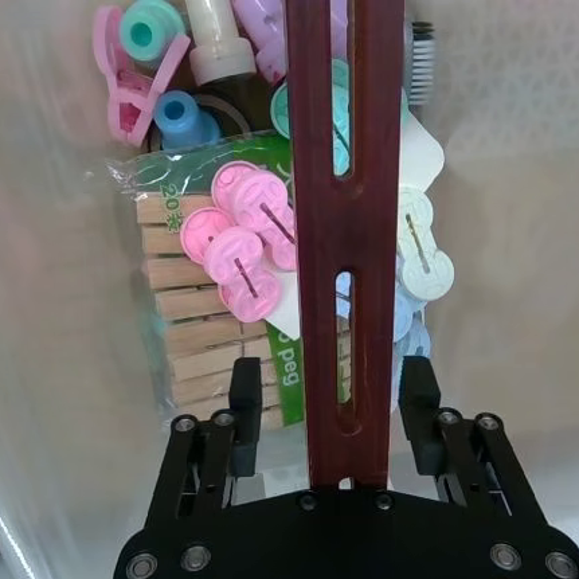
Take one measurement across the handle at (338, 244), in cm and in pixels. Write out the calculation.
Actual span: about 2.1 cm
Edges: (297, 244), (395, 244)
Span in pixels = 395 - 297 = 98 px
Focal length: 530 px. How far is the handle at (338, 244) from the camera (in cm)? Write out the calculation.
Depth = focal length * actual span / span in pixels = 530 * 2.1 / 98 = 11.4 cm
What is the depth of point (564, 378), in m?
0.328
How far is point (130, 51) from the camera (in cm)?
19.7
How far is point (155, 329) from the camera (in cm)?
27.0
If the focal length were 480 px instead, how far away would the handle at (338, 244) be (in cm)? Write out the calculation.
Depth = focal length * actual span / span in pixels = 480 * 2.1 / 98 = 10.3 cm
